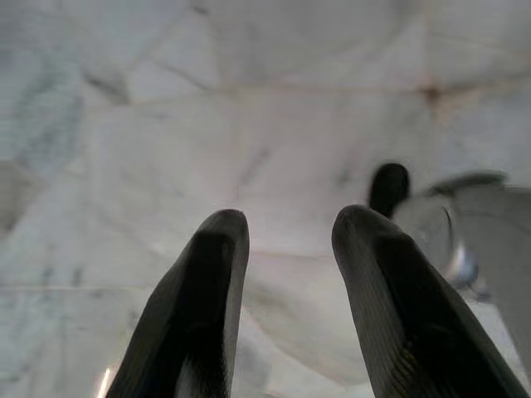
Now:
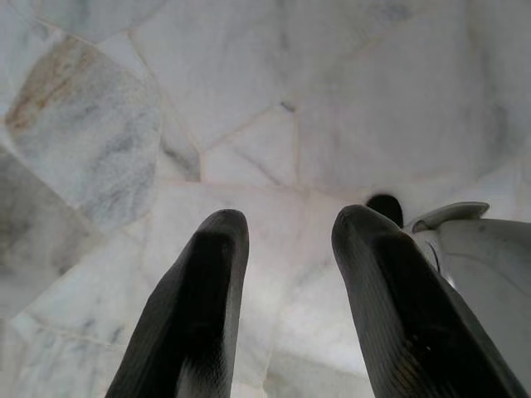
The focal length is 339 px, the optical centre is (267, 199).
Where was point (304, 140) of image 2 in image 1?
[222, 40]
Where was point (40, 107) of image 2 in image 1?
out of view
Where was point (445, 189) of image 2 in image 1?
[362, 58]
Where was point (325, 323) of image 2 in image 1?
[275, 213]
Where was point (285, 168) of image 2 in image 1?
[209, 72]
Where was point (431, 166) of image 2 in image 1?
[345, 39]
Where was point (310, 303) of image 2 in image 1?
[258, 198]
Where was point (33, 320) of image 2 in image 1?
out of view
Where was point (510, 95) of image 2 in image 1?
out of view
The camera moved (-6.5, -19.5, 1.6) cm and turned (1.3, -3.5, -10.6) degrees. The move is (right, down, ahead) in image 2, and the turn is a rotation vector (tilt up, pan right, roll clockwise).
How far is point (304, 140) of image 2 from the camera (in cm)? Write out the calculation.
Match in image 1: (222, 40)
Lens distortion: small
Without the rotation = (222, 40) rotated by (-1.3, 3.5, 10.6) degrees = (272, 46)
Parallax in y = 46 - 140 = -94 px
Pixels from centre = 46 - 199 = -153 px
Depth = (focal length · move down - pixels from centre · move ahead) / parallax = (339 · (-19.5) - (-153) · 1.6) / (-94) = (-6610.5 - (-244.8)) / (-94) = -6365.7 / (-94) = 67.7 cm
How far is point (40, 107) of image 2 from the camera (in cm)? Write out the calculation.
Match in image 1: out of view, so can't triangulate
Depth ≈ 79.6 cm
